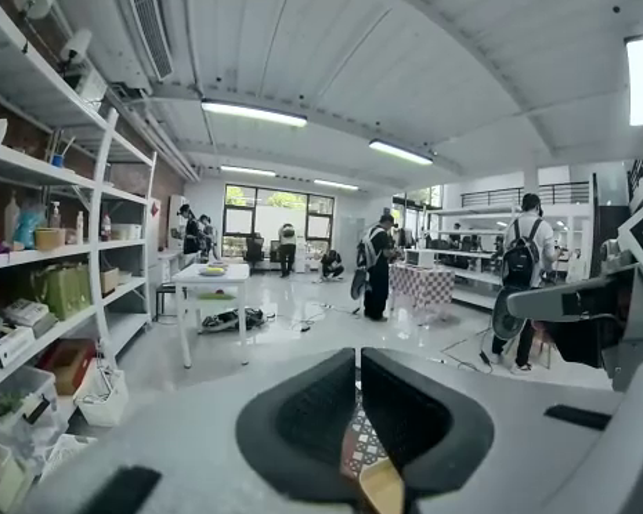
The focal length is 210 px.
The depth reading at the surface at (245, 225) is 18.3 feet.
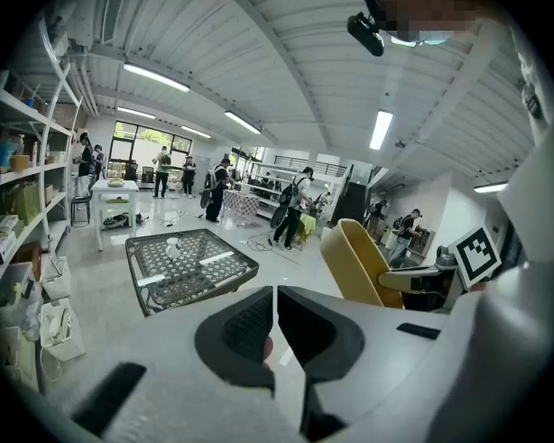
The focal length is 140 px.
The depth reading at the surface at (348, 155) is 11.8 feet.
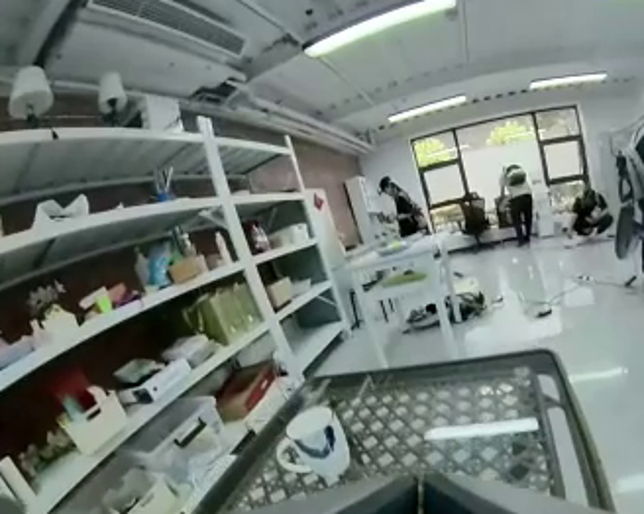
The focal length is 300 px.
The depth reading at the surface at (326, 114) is 15.8 feet.
